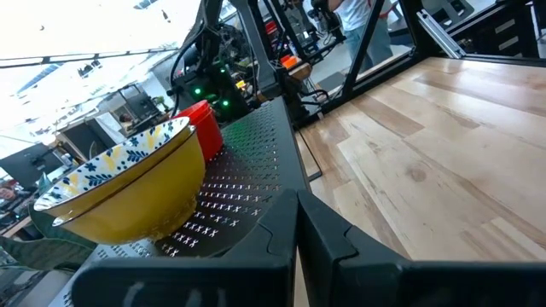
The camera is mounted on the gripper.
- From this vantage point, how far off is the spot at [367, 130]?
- 542 mm
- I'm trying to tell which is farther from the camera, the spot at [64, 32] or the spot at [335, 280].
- The spot at [64, 32]
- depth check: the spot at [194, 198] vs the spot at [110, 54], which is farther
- The spot at [110, 54]
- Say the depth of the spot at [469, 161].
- 334 mm
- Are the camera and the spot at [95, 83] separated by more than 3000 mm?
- Yes
